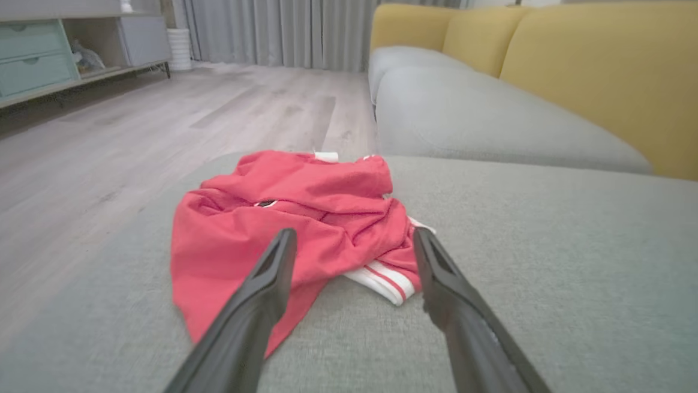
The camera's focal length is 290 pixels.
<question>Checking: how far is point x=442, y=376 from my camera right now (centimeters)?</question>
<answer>about 16.3 centimeters</answer>
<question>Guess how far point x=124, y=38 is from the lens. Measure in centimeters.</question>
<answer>about 203.2 centimeters</answer>
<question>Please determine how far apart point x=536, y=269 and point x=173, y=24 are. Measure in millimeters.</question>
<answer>about 3531 millimeters</answer>
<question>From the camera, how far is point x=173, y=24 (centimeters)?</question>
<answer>about 279.0 centimeters</answer>
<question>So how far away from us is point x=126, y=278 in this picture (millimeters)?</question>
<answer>about 229 millimeters</answer>
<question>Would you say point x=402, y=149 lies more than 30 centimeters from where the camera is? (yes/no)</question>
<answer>yes</answer>
